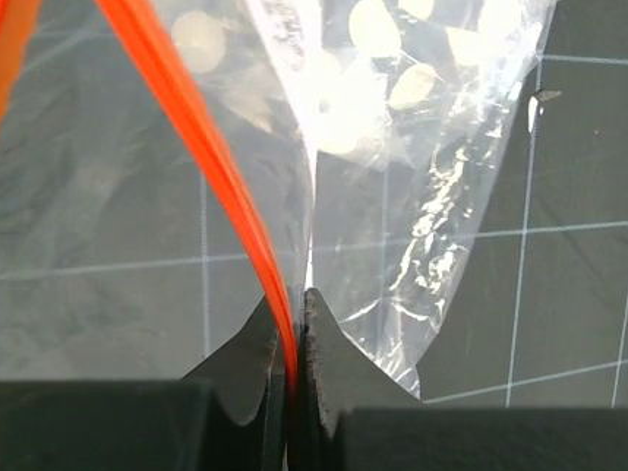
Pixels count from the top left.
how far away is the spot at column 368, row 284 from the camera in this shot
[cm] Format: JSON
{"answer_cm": 33.1}
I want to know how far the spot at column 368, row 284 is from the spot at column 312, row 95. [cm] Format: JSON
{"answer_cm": 11.2}
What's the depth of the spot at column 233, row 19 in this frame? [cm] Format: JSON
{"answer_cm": 26.1}
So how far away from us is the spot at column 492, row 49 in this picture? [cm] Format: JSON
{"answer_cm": 32.9}
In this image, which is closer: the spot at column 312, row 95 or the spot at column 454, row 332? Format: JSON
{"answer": "spot at column 312, row 95"}
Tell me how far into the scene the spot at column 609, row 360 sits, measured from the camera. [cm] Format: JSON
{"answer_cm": 43.0}
